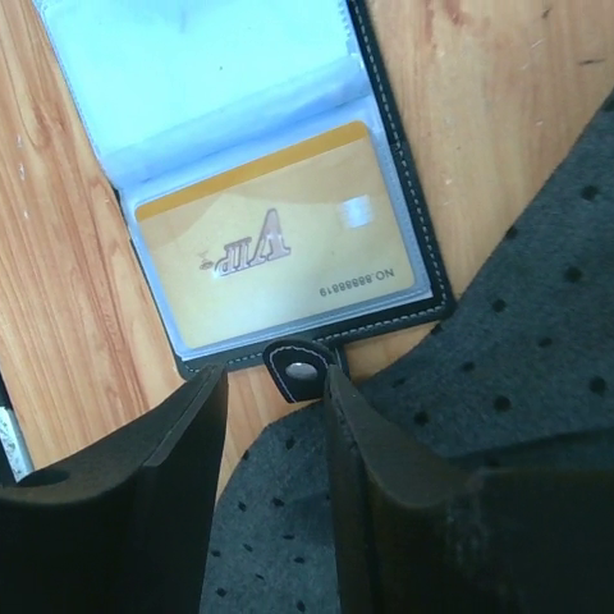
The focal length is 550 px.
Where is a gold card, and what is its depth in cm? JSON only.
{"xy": [273, 239], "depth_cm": 18.1}
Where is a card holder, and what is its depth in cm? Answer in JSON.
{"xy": [232, 95], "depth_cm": 17.2}
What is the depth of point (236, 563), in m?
0.226
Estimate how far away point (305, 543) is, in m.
0.204
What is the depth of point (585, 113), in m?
0.157
